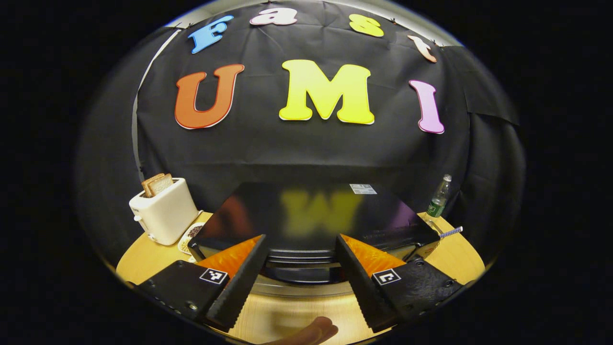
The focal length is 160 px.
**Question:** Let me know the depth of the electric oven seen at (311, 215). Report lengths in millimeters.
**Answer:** about 194 mm

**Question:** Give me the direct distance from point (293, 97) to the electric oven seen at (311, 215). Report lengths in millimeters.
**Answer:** about 425 mm

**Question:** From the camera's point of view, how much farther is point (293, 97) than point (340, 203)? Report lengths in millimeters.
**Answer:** about 216 mm

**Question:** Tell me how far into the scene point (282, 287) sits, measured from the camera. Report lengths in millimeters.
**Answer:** about 182 mm

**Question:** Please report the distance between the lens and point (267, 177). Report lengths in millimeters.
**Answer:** about 497 mm

